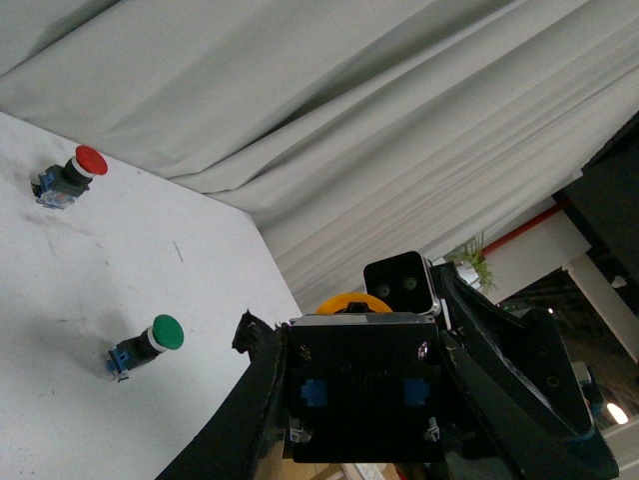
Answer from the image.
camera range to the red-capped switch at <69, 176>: 43 cm
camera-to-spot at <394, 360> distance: 8 cm
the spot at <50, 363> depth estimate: 35 cm
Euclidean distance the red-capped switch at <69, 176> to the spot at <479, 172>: 135 cm
